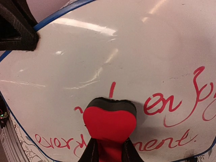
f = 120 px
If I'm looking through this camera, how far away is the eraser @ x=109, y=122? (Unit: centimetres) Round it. 7 centimetres, roughly.
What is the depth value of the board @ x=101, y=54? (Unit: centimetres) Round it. About 8 centimetres from the camera.
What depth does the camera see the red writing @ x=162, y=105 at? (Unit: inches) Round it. The camera is 3 inches from the red writing @ x=162, y=105.
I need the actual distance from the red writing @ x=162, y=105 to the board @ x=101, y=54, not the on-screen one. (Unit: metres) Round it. Somewhere around 0.06 metres.
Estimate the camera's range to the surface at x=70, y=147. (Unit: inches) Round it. Its depth is about 5 inches.
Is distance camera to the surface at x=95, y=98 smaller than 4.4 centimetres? no
